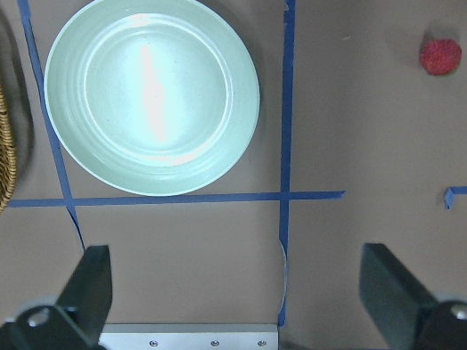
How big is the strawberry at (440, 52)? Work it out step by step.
Physical size ≈ 3.0 cm
Edge pixels: (440, 39), (440, 75)
Apparent size = 75 − 39 = 36 px
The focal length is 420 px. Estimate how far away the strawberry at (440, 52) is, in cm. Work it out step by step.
Distance from the camera = focal length × physical size ÷ apparent size = 420 × 3.0 ÷ 36 = 35.0 cm
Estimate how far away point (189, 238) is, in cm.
47.5
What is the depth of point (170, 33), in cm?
36.9
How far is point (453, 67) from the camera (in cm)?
35.2
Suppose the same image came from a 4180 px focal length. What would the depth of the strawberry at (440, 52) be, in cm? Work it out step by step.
Distance from the camera = focal length × physical size ÷ apparent size = 4180 × 3.0 ÷ 36 = 348.3 cm
